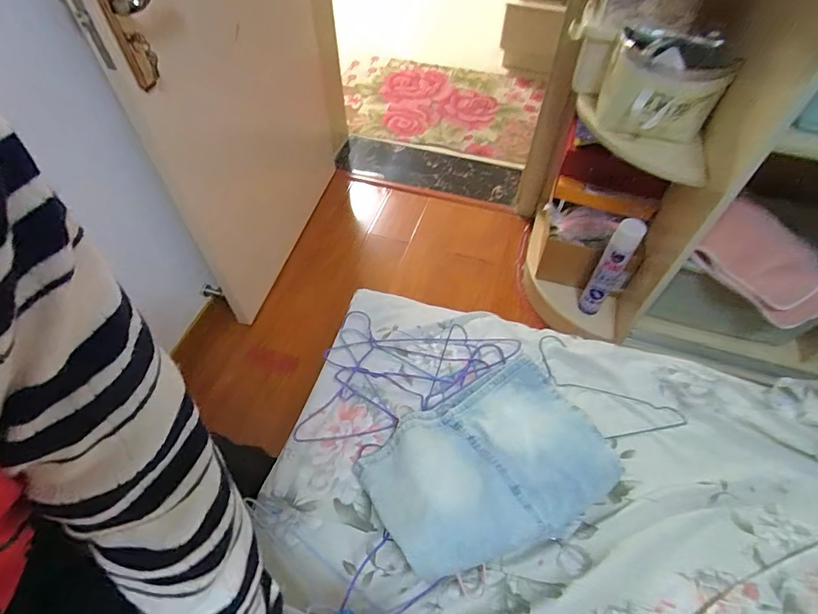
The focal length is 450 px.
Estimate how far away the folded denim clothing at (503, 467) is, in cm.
67.2
